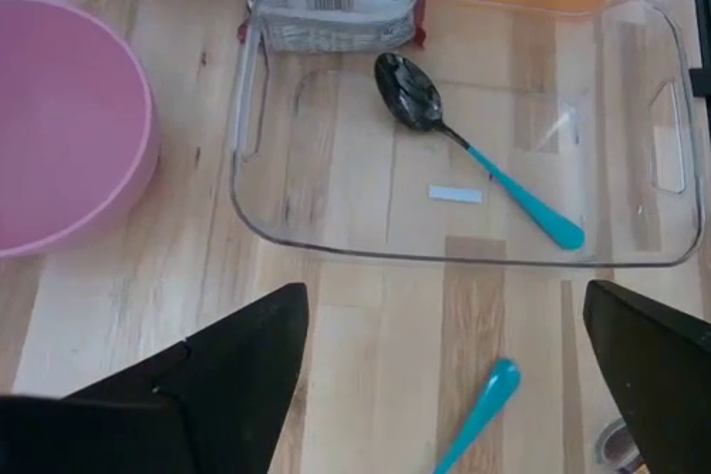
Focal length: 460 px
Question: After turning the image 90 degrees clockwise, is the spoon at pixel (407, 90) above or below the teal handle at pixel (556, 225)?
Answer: above

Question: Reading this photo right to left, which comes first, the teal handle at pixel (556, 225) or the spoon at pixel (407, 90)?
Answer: the teal handle

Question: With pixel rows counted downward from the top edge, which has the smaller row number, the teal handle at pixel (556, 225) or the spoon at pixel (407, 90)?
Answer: the spoon

